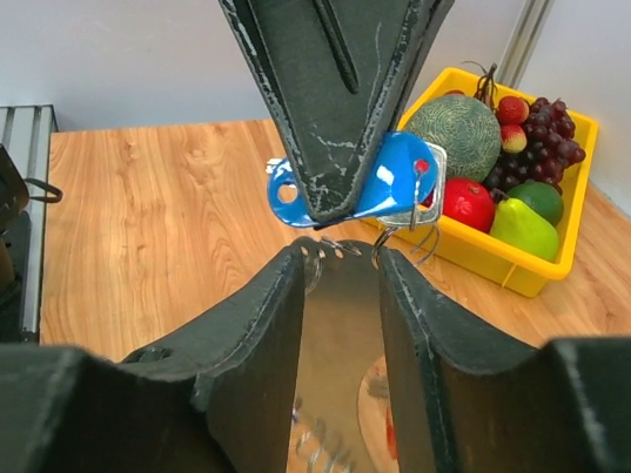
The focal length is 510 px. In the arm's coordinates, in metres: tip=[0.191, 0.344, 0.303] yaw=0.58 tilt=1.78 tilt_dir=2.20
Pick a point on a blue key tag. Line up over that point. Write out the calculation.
Blue key tag: at (398, 186)
Spot straight below the gripper: (327, 262)
Gap right in the picture: about 0.014 m
Gap up in the picture: about 0.004 m
Picture right, in the arm's axes = (cos(yaw), sin(yaw)) = (cos(0.58), sin(0.58)) = (0.836, 0.548)
Picture up, in the arm's axes = (-sin(yaw), cos(yaw)) = (-0.548, 0.836)
Move = gap right * picture right + gap up * picture up = 0.014 * (0.836, 0.548) + 0.004 * (-0.548, 0.836) = (0.010, 0.011) m
New position = tip + move = (0.191, 0.344) + (0.010, 0.011) = (0.201, 0.355) m
Length of the move = sqrt(0.010^2 + 0.011^2) = 0.015 m
Lined up to begin with (within 0.02 m)? 0.015 < 0.02, so yes
